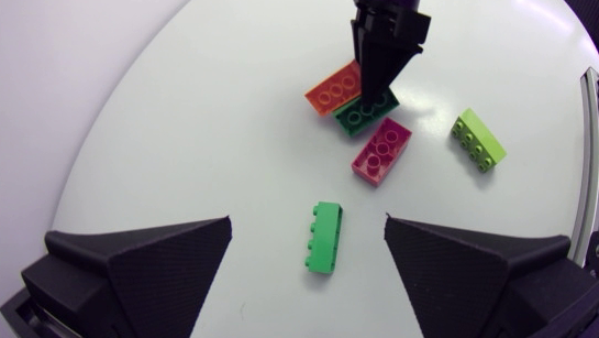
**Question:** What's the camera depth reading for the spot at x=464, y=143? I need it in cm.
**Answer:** 22.3

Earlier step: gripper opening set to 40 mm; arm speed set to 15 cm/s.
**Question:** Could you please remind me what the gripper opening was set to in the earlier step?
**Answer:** The gripper opening was set to 40 mm.

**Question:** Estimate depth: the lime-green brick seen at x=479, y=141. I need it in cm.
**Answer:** 19.6

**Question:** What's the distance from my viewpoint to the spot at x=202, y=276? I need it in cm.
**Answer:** 8.1

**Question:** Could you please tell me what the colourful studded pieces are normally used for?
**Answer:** Building toy models

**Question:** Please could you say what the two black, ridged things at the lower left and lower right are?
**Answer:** Gripper fingers

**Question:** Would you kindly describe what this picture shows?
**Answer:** Five toy building bricks in red, pink and shades of green lie on a white surface, with two black gripper fingers in the foreground and another dark gripper-like tool reaching in from the top.

